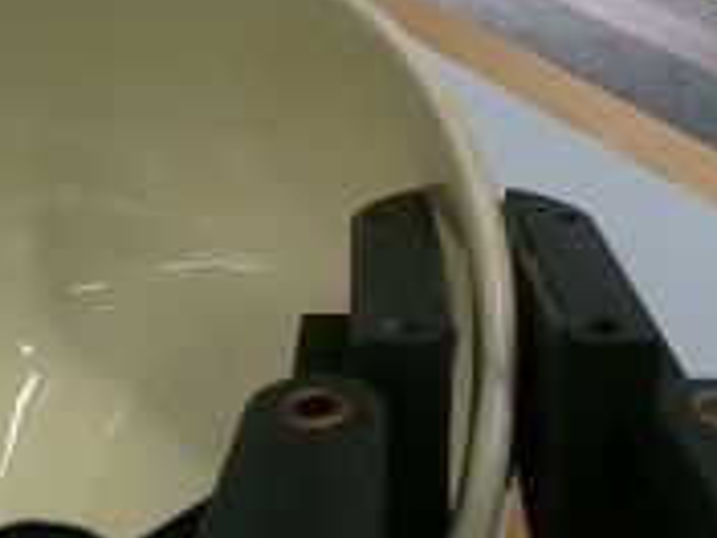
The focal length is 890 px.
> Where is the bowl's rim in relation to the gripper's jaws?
Between the two jaws
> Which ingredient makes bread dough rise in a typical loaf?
Yeast
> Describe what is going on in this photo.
A dark gripper has its two jaws on either side of the rim of a shiny, cream-coloured bowl. The bowl fills much of the left side of the view and looks empty where it can be seen. Behind it are a pale bluish surface, a light wooden strip and a mottled grey area.
> Does the bowl at (x=38, y=319) appear deeper in the image than the spot at pixel (x=633, y=409)?
Yes
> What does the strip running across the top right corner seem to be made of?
Light-coloured wood
